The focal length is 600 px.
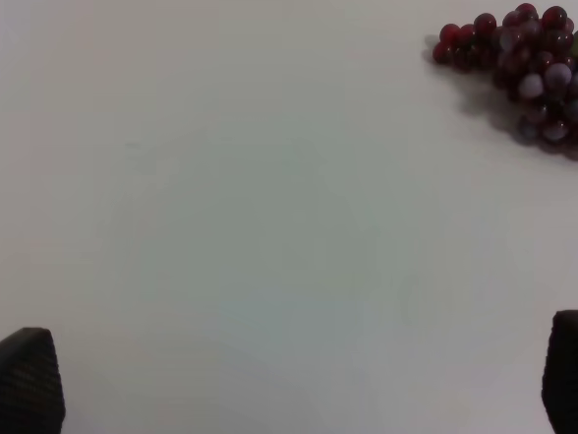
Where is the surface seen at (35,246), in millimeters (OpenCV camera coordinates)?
(-167, 20, 398)

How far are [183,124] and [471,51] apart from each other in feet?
0.818

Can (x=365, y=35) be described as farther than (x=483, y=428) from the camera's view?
Yes

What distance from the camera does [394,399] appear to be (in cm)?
36.1

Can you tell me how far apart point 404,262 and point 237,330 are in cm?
12.5

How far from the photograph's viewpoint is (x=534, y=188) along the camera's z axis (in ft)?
1.507

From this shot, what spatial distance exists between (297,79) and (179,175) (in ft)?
0.452

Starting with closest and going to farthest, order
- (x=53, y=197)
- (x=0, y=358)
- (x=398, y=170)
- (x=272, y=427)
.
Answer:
(x=0, y=358) → (x=272, y=427) → (x=53, y=197) → (x=398, y=170)

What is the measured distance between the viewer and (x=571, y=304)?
40.7 cm

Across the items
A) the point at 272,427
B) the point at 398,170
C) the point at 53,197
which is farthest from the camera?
the point at 398,170

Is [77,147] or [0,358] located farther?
[77,147]

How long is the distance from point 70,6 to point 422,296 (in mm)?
388

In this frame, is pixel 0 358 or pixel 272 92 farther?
pixel 272 92

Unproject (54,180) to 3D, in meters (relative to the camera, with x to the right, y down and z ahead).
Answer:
(-0.166, -0.026, 0.428)

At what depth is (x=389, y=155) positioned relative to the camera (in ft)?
1.531

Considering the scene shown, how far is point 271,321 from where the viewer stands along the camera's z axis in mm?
382

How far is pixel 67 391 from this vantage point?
348mm

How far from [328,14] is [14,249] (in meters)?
0.337

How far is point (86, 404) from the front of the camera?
0.345 metres

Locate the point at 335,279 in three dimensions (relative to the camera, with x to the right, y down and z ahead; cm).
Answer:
(3.1, 4.2, 40.2)

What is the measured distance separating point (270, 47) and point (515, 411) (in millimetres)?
343

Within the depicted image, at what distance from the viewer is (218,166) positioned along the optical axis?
44.6 centimetres

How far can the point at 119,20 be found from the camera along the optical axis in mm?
524
